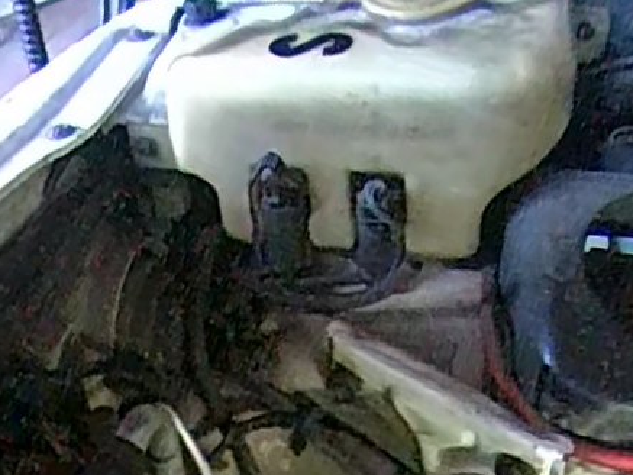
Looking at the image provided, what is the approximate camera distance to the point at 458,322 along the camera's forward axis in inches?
22.79

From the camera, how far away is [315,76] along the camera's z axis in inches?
21.08

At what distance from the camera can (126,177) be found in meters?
0.627

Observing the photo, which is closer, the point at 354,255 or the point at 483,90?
the point at 483,90

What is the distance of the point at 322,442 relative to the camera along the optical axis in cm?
59.8

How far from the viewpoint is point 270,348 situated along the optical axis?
2.046 ft

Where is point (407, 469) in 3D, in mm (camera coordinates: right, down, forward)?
(57, 145, 572)

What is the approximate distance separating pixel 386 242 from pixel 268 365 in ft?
0.398

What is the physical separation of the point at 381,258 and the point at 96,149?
205mm

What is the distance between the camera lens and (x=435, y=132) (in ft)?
1.730

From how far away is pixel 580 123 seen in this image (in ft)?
1.749

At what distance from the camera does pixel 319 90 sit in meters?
0.539

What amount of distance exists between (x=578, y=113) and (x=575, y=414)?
169mm

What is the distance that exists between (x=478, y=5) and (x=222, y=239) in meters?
0.222

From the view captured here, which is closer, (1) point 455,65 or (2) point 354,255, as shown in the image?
(1) point 455,65

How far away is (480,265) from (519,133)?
0.101m

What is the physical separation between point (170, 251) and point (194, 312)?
1.77 inches

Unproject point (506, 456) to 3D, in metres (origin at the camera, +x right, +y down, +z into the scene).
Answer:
(0.100, 0.115, 0.483)

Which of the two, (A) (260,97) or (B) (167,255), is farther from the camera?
(B) (167,255)

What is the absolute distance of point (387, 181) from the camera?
0.547 metres

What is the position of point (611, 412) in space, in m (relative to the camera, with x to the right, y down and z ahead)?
(0.155, 0.092, 0.485)
